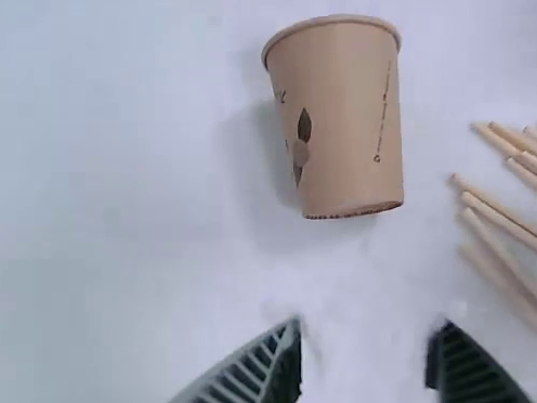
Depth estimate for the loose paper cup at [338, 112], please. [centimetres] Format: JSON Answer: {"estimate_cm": 21.6}
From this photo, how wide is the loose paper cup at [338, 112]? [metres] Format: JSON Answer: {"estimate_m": 0.056}
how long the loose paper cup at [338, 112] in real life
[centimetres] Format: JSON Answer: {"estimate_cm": 8.7}
